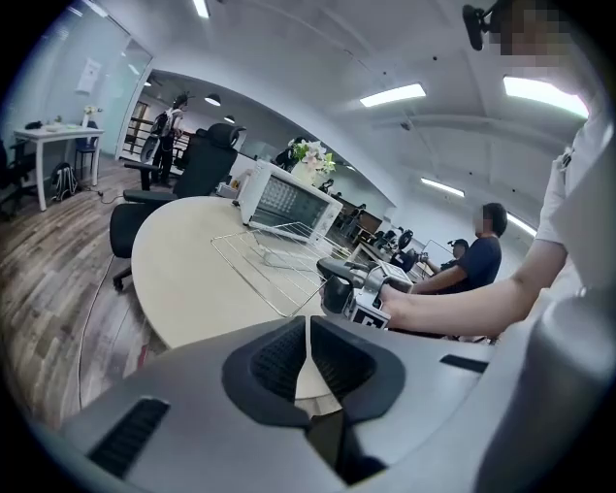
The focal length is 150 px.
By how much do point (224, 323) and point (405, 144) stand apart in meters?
4.703

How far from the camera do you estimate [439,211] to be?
3.597 metres

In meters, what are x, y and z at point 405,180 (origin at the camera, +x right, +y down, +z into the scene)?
(3.484, -2.333, 4.402)

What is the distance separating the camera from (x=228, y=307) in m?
0.259

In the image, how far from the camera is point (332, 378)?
0.079 m

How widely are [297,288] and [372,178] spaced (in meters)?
4.714

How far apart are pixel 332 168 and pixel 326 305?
621mm

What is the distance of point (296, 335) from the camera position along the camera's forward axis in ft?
0.302

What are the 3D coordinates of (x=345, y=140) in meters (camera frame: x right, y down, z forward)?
(0.971, -2.736, 3.228)

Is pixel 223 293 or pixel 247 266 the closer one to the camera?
pixel 223 293

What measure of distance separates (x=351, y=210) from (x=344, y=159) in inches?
82.06

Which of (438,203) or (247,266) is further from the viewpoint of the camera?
(438,203)

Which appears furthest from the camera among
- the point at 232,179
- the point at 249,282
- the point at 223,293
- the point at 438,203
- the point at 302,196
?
the point at 438,203

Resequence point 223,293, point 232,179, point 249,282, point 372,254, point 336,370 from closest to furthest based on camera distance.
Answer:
point 336,370
point 223,293
point 249,282
point 372,254
point 232,179

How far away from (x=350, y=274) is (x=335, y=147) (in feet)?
13.104

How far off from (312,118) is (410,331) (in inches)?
157.50

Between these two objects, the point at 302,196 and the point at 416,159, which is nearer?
the point at 302,196

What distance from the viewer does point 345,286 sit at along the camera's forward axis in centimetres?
26.8

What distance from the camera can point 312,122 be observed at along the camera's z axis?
2800mm

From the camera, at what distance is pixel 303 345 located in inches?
3.84

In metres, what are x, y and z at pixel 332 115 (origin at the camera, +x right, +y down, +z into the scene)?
(0.575, -3.130, 2.771)

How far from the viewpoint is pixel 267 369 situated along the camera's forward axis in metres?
0.063

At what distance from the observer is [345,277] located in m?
0.280
